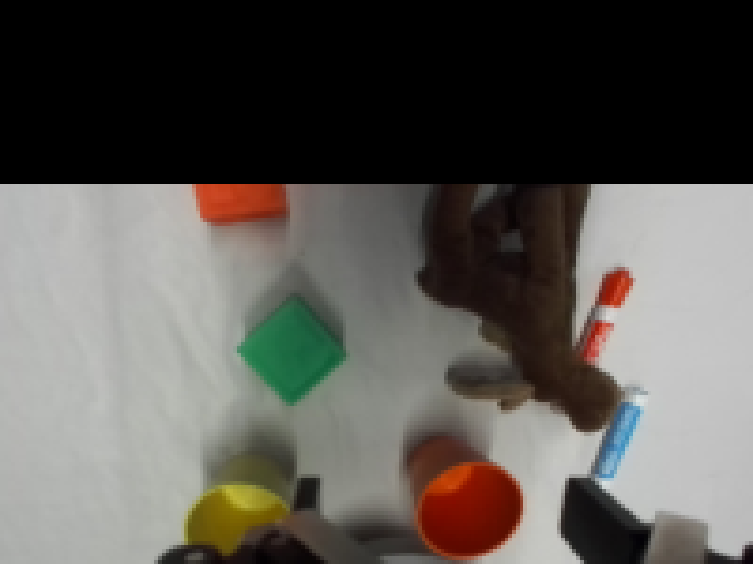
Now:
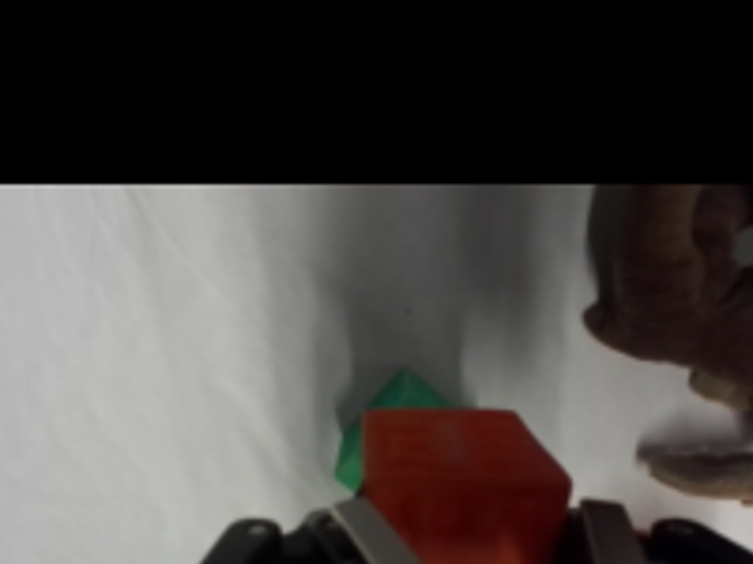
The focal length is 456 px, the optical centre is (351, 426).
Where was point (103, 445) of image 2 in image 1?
[51, 323]
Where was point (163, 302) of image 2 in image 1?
[121, 215]
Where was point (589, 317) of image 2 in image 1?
[420, 276]
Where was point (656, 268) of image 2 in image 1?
[448, 240]
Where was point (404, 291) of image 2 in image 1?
[301, 238]
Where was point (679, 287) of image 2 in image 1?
[460, 253]
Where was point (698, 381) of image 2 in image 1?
[484, 329]
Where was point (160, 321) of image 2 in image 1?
[116, 229]
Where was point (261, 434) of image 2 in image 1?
[185, 330]
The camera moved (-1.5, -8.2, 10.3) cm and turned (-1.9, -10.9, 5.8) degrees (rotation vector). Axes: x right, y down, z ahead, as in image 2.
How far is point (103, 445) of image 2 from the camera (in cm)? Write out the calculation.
In image 1: (51, 323)
Lens distortion: small
With the camera's turn undone = (51, 323) rotated by (1.9, 10.9, -5.8) degrees = (153, 342)
Parallax in y = 342 - 445 = -103 px
Pixels from centre = 342 - 426 = -84 px
Depth = (focal length · move down - pixels from centre · move ahead) / parallax = (456 · (-8.2) - (-84) · 10.3) / (-103) = (-3739.2 - (-865.2)) / (-103) = -2874 / (-103) = 27.9 cm
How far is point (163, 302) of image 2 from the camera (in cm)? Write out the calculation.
In image 1: (121, 215)
Lens distortion: small
With the camera's turn undone = (121, 215) rotated by (1.9, 10.9, -5.8) degrees = (200, 232)
Parallax in y = 232 - 302 = -70 px
Pixels from centre = 232 - 426 = -194 px
Depth = (focal length · move down - pixels from centre · move ahead) / parallax = (456 · (-8.2) - (-194) · 10.3) / (-70) = (-3739.2 - (-1998.2)) / (-70) = -1741 / (-70) = 24.9 cm
